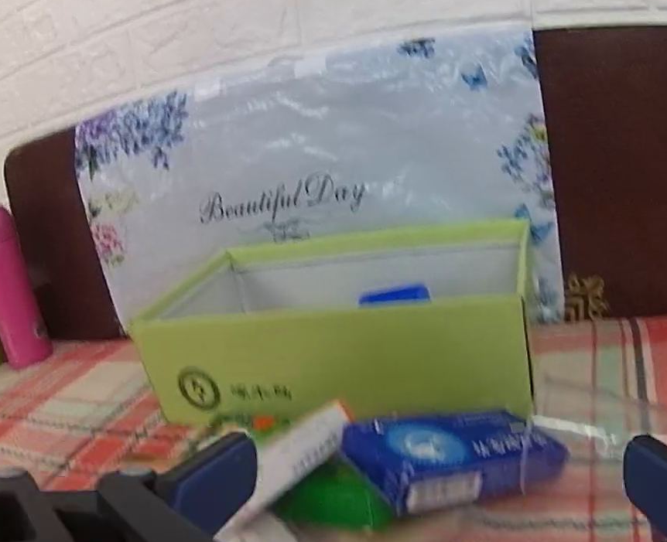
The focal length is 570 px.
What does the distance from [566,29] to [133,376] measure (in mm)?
488

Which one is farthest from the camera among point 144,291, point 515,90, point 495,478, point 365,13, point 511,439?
point 144,291

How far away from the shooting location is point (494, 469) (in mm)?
257

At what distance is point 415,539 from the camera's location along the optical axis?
24.6cm

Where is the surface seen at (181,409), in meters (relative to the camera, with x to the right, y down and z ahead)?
(-0.117, 0.102, 0.417)

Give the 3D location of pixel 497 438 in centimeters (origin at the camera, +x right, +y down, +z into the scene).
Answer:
(8.5, 8.8, 28.4)

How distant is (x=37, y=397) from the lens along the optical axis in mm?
528

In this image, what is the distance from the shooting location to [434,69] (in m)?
0.436

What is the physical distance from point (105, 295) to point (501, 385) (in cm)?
48.9

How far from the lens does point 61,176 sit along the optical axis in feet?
2.027

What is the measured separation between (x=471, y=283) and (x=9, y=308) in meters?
0.543

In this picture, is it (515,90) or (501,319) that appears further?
(515,90)

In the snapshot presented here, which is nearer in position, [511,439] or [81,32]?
[511,439]

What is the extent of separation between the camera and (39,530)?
0.068 metres

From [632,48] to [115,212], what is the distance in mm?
519

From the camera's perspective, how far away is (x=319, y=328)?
347mm

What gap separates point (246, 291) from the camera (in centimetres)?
54.6
